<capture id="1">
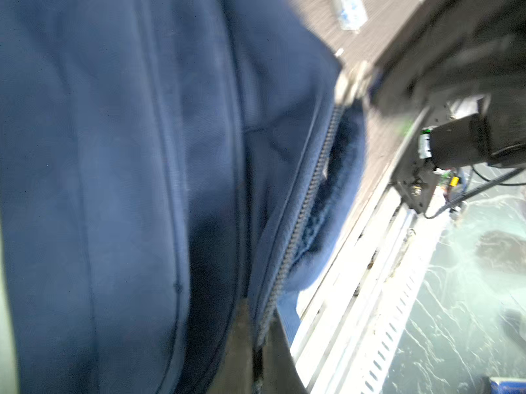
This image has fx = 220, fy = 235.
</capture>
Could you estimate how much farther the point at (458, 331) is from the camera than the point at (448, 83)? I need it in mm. Around 258 mm.
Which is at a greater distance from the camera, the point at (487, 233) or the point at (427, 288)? The point at (487, 233).
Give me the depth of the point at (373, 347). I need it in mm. Around 265 mm.
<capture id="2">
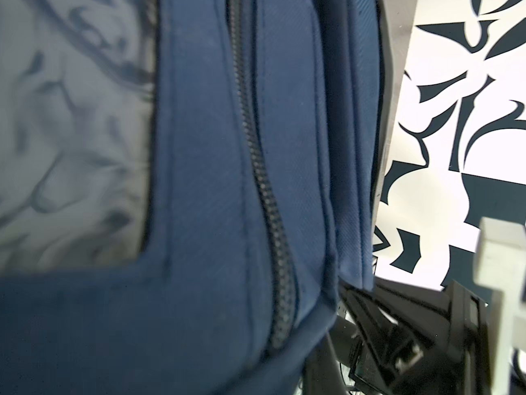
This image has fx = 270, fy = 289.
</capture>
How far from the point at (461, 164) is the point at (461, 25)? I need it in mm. Around 309 mm.
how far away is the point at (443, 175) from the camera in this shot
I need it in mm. Around 635 mm.
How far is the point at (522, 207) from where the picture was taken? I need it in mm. Around 547 mm.
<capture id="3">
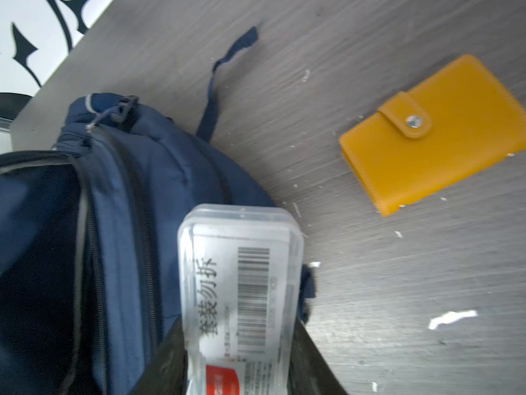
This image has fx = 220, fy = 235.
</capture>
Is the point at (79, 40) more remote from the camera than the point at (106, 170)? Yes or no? Yes.
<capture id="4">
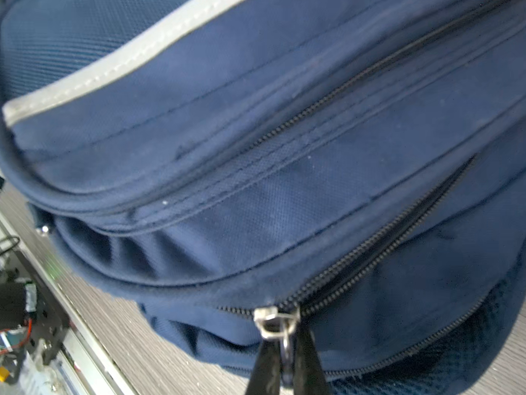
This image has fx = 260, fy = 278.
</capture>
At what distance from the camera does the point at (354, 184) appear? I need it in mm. Around 76 mm.
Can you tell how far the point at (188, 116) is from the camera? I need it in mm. Around 80 mm.
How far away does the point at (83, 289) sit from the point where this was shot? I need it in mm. Around 400 mm.
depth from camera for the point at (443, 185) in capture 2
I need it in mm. Around 636 mm.
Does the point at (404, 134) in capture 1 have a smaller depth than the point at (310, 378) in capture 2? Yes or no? No.
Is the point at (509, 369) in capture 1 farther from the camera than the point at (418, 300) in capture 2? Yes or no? Yes.
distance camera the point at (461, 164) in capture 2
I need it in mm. Around 608 mm.
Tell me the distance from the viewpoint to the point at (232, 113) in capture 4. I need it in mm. Around 74 mm.
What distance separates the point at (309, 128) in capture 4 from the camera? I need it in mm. Around 76 mm.
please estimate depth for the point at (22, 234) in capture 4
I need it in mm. Around 513 mm.
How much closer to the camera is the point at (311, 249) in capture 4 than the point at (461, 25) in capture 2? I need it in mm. 503 mm.
